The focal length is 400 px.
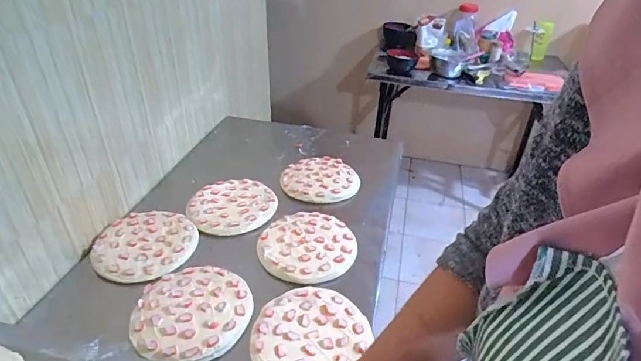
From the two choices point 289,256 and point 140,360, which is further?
point 289,256

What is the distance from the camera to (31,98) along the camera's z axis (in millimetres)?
651

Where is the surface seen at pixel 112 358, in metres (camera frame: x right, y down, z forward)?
(-0.300, 0.258, 0.583)

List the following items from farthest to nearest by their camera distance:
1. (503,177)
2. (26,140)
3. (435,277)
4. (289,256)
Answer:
(503,177)
(289,256)
(26,140)
(435,277)

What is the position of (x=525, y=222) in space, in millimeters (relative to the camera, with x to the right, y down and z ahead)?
(123, 26, 242)

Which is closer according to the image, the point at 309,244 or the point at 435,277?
the point at 435,277

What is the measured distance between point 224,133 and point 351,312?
0.748m

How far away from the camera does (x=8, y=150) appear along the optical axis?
2.055 feet

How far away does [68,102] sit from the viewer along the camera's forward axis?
73.1 cm

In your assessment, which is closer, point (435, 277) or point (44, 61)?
point (435, 277)

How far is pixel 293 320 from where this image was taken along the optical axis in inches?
27.17

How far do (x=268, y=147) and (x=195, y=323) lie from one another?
633 millimetres

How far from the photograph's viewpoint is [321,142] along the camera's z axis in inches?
49.52

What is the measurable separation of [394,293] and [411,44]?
1189 millimetres

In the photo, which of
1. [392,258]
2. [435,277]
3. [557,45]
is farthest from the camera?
[557,45]

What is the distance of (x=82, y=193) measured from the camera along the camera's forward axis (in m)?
0.795

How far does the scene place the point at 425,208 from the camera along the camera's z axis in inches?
85.41

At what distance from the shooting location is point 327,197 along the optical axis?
97.8 cm

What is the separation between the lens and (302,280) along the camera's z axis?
76.7 centimetres

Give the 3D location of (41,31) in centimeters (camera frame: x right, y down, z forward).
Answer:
(-43.8, -23.3, 63.3)

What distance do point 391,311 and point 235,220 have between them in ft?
3.096

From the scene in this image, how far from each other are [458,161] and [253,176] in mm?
1750

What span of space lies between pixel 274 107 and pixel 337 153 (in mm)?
1243
